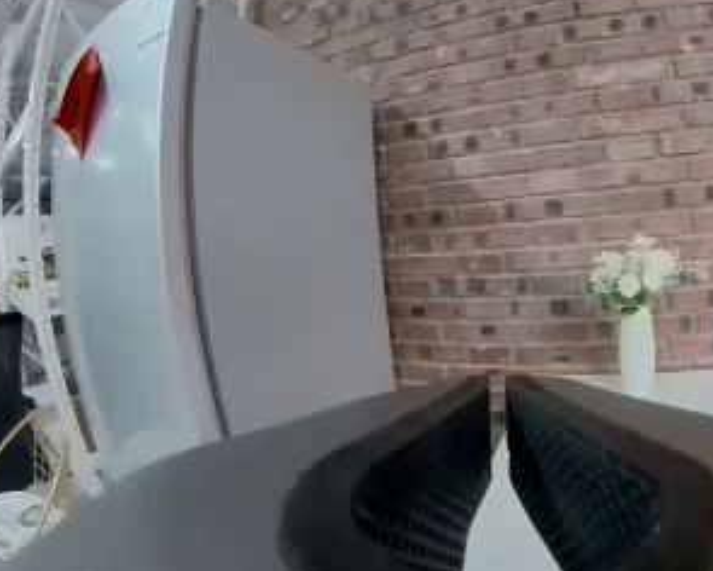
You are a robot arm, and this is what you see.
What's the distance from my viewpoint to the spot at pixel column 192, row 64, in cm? 48.4 centimeters
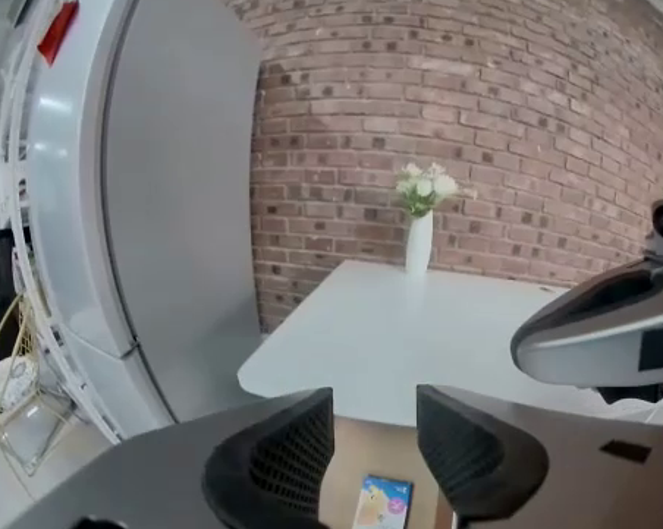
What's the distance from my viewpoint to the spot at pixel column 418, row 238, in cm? 63.0 centimeters
